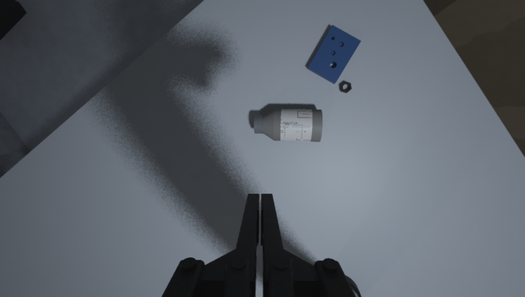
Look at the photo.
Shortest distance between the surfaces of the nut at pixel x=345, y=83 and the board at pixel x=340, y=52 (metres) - 0.010m
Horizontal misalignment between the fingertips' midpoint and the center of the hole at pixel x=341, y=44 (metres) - 0.189m
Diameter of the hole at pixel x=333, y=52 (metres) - 0.007m
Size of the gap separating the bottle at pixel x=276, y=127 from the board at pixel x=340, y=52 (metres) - 0.050m
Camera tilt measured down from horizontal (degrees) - 80°
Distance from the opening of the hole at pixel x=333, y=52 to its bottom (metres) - 0.005m
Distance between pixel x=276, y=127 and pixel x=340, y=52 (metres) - 0.157m
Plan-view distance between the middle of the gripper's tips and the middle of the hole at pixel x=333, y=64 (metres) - 0.157m
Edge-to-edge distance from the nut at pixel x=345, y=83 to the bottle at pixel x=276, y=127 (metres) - 0.048m
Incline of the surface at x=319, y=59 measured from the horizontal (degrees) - 0°
